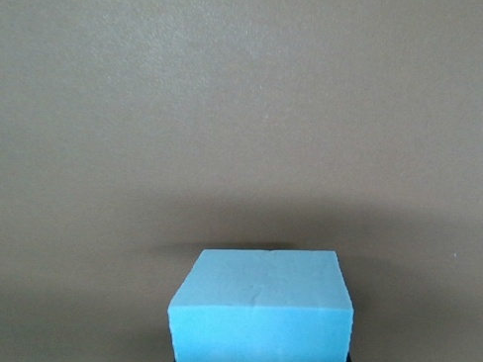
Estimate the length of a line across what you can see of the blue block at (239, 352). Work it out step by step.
Real size: about 5.9 cm
Endpoints: (174, 352), (346, 352)
Apparent size = 346 - 174 = 172 px
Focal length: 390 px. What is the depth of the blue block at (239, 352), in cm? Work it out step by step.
Distance = focal length * real size / apparent size = 390 * 5.9 / 172 = 13.4 cm
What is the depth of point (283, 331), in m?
0.129
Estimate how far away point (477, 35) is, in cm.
17.6
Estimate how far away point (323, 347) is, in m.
0.131
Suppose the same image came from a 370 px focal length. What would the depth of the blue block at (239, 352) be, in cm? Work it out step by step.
Distance = focal length * real size / apparent size = 370 * 5.9 / 172 = 12.7 cm
